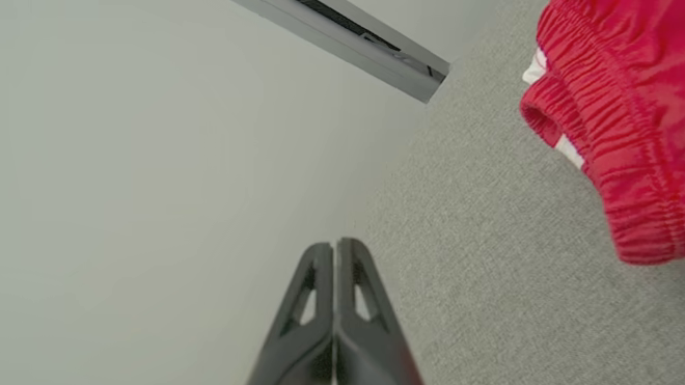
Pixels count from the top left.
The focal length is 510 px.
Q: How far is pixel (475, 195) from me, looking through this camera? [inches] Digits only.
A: 12
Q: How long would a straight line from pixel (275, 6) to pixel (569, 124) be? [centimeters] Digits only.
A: 55
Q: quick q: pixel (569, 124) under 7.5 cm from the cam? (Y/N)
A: N
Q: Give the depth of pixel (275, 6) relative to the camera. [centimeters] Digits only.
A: 66
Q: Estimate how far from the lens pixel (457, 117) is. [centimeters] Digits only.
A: 37
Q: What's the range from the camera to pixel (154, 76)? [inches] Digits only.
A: 28
